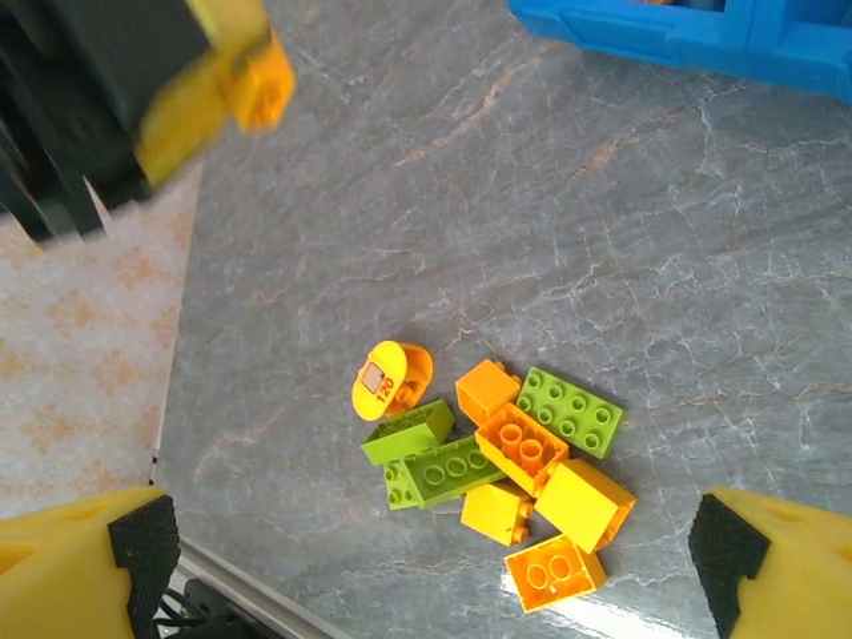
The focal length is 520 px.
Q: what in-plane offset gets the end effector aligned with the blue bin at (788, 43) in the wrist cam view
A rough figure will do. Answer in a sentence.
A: Lining up the fingers on the blue bin means moving them 6 inches right and 3 inches up.
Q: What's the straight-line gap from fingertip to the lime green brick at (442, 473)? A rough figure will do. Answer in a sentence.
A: The lime green brick at (442, 473) lies roughly 9 inches from the fingertips.
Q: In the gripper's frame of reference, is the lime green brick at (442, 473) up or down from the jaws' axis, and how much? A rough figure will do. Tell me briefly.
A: Shift 6 inches down.
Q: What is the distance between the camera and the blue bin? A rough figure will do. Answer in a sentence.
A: From the viewpoint of this photo, the blue bin is 9 inches away.
